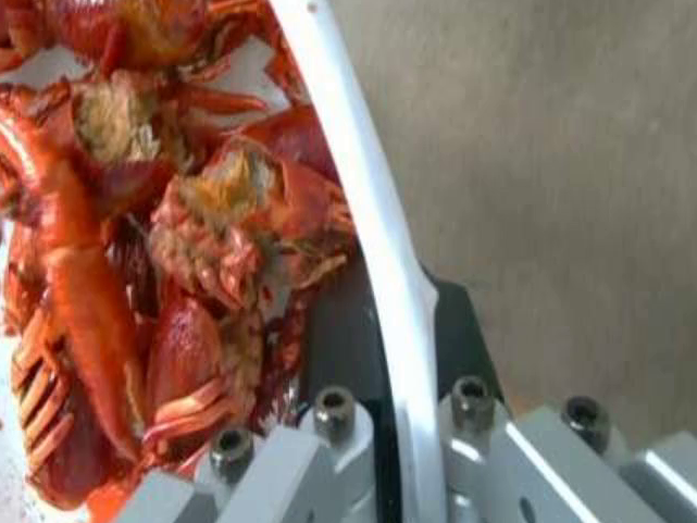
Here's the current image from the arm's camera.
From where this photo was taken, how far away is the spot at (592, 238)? 89.4 cm
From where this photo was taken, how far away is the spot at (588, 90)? 85.4 cm
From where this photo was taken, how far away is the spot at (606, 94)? 84.2 cm
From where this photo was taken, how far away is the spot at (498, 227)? 97.2 cm
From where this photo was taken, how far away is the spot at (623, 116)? 83.5 cm
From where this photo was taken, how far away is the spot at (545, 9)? 86.6 cm
